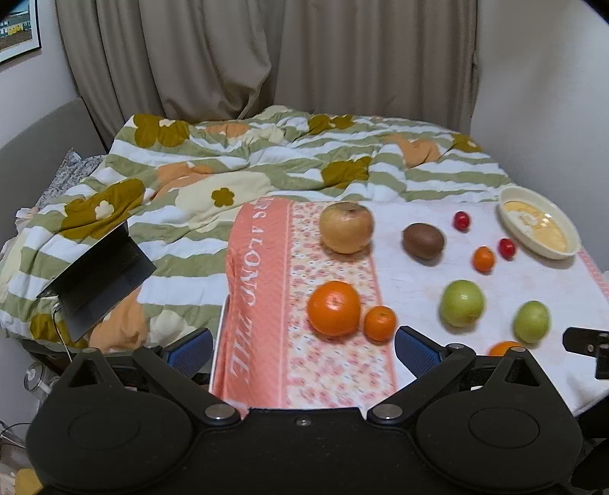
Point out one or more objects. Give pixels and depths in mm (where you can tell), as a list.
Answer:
- dark open laptop [95,278]: 613 mm
- striped flowered quilt [228,168]

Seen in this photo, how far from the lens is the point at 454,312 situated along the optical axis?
0.276 m

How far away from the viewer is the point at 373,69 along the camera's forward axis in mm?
1169

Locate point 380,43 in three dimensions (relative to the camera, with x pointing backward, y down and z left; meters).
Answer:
(-1.059, -1.107, -0.376)

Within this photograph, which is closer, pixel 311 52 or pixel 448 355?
pixel 448 355

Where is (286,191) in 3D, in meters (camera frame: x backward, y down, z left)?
(-0.804, -0.213, 0.052)

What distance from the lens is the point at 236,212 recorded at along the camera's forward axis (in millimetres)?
752

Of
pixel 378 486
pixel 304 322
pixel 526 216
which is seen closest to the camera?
pixel 378 486

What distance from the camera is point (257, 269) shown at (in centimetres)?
36.4

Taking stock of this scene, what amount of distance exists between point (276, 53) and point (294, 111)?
0.325 metres

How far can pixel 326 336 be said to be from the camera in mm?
300

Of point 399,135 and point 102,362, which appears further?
point 399,135

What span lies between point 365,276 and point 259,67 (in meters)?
1.189

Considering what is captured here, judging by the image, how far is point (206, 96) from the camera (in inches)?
45.36

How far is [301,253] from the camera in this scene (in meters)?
0.384

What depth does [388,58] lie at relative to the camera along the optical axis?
1.133 meters

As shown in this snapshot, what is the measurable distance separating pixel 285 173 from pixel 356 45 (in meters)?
0.908

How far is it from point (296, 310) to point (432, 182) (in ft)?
2.538
